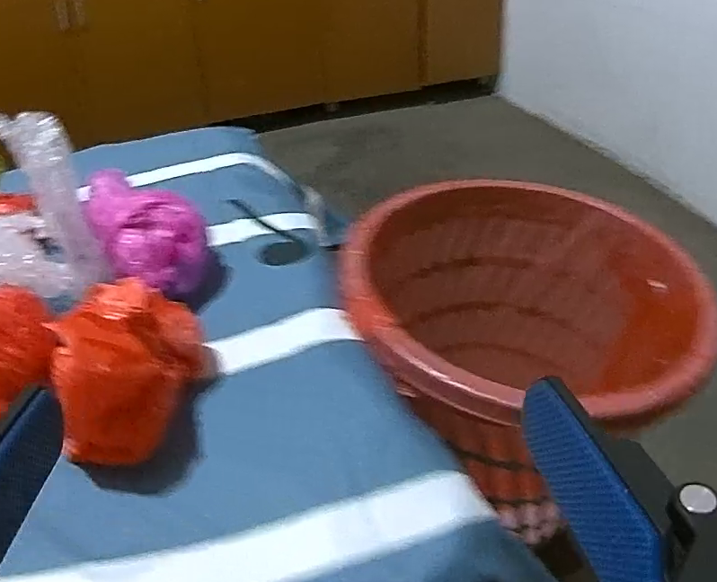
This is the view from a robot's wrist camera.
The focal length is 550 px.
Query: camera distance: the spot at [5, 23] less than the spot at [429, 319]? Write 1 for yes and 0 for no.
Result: 0
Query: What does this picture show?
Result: Orange, pink and clear plastic bundles and a dark spoon-like object lie on a blue and white striped cloth next to a reddish basket, with brown cabinets behind and gripper fingers at the lower edges.
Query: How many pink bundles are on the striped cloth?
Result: There is one pink bundle on the striped cloth.
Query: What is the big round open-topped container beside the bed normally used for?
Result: Holding laundry or other items
